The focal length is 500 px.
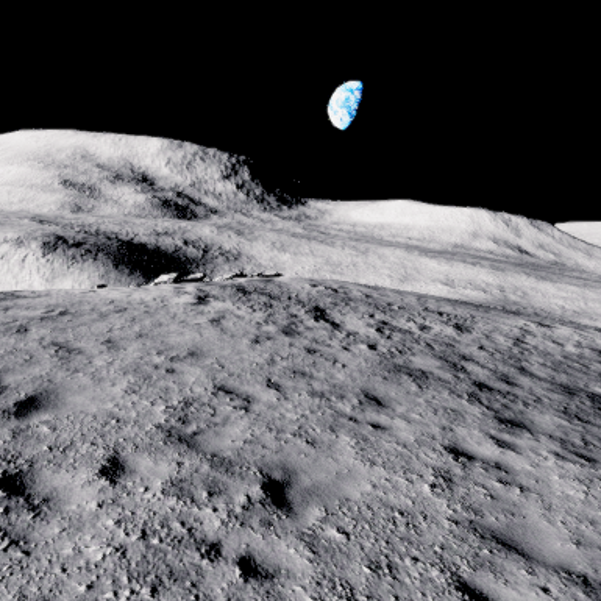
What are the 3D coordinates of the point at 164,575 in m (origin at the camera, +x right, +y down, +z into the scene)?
(-1.15, 2.33, 3.95)

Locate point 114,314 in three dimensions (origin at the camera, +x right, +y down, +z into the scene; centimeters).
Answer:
(-525, 49, 1408)

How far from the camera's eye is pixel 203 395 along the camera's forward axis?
8.37 m

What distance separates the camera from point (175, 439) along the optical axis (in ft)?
21.6

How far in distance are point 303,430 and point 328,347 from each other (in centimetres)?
572

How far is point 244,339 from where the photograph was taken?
12.8 metres

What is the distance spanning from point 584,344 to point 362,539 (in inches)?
654

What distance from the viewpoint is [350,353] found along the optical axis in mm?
12619

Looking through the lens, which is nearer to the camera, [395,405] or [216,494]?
[216,494]

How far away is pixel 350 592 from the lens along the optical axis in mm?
3988

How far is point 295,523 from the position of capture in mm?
4924

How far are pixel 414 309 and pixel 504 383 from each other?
35.0ft

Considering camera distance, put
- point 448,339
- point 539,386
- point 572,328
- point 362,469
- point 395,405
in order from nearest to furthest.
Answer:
point 362,469, point 395,405, point 539,386, point 448,339, point 572,328

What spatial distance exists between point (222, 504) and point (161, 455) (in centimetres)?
135

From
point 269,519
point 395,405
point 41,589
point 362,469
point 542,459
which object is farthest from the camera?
point 395,405

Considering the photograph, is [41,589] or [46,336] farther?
[46,336]

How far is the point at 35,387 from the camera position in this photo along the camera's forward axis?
7.84 m

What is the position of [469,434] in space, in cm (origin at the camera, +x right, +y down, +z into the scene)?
(275, 224, 798)

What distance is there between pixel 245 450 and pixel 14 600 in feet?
10.9

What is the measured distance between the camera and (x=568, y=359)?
15.0 meters

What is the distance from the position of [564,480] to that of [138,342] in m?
8.84

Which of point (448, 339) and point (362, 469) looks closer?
point (362, 469)

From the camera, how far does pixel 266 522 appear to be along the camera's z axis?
4.89m
